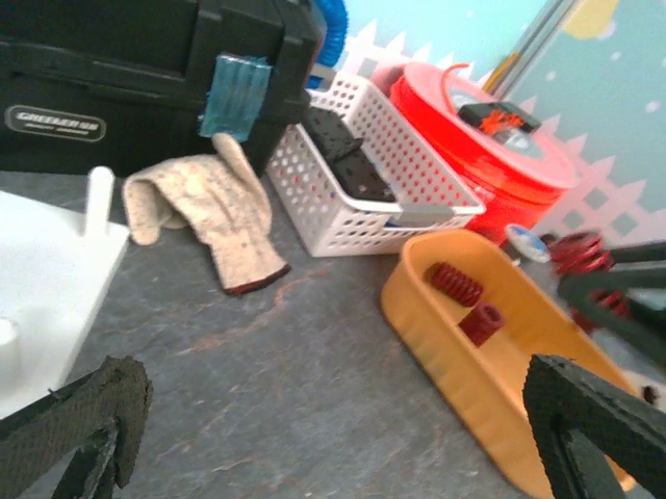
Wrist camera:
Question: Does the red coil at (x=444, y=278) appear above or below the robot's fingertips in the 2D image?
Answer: Above.

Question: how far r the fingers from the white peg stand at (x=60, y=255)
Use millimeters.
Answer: 264

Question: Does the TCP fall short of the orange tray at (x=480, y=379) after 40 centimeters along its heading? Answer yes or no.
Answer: No.

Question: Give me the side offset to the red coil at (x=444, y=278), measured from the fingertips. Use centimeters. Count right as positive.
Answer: 11.1

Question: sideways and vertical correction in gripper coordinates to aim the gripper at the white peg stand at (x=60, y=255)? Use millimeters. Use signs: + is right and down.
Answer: (-193, 48)

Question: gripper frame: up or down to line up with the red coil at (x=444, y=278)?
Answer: down

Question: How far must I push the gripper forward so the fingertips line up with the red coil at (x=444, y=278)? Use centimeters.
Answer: 31.9

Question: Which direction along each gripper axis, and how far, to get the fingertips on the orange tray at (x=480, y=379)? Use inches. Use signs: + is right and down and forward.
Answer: (4.2, 6.0, 6.7)

